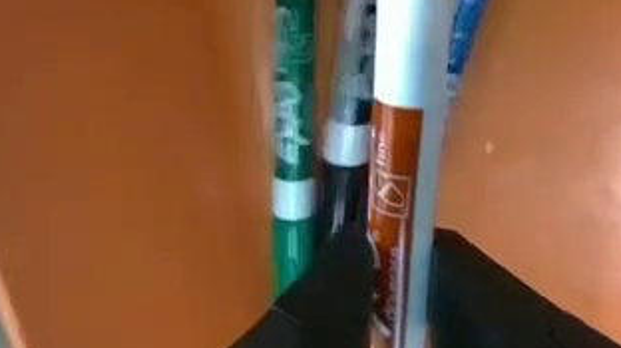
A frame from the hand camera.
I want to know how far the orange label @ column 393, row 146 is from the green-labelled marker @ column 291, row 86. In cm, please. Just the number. 6.4
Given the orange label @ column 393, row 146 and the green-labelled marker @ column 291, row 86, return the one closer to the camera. orange label
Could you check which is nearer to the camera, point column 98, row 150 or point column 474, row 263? point column 474, row 263
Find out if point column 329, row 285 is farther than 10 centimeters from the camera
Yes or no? No
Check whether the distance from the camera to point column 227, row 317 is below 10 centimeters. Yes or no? No
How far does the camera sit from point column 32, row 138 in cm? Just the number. 11.2
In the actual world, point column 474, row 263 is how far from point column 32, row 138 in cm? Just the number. 7.6
